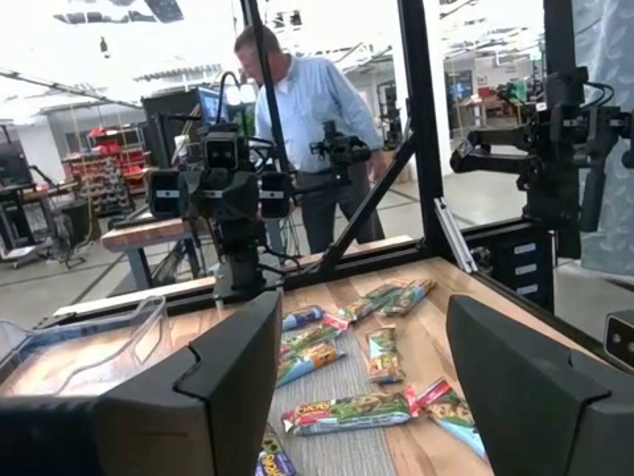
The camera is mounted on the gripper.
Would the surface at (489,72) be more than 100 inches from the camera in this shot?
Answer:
yes
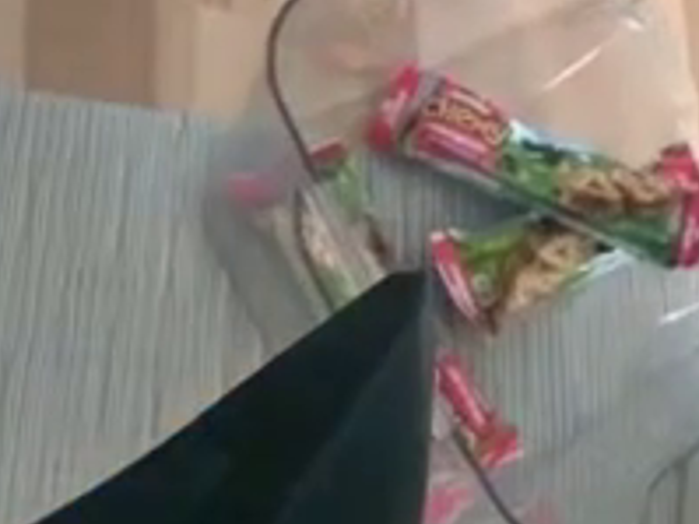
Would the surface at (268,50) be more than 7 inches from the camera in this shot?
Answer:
yes
